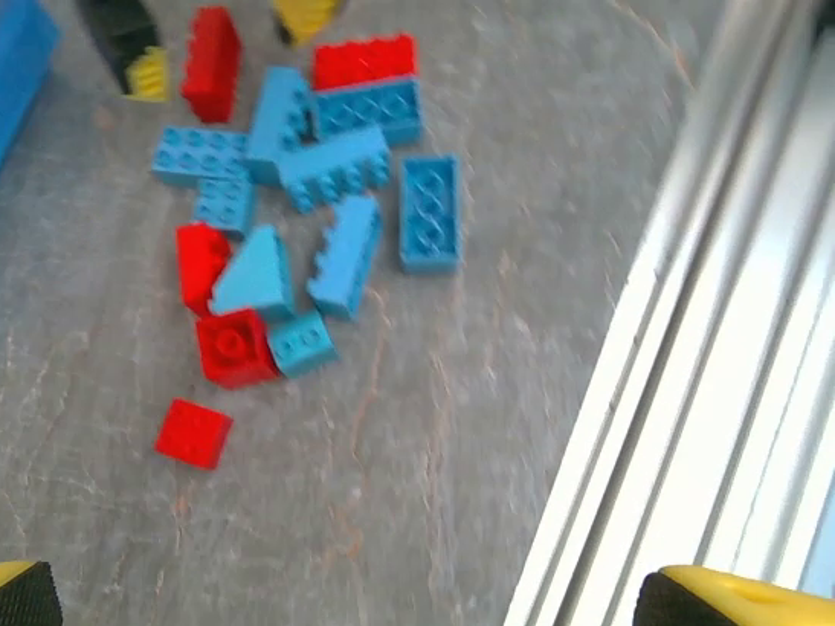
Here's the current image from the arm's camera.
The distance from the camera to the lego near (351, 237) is 330 mm.
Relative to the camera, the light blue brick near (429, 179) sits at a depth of 343 mm.
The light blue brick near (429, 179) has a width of 32 mm.
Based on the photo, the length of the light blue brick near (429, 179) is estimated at 67 mm.
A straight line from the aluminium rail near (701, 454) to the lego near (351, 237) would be 216 mm long.
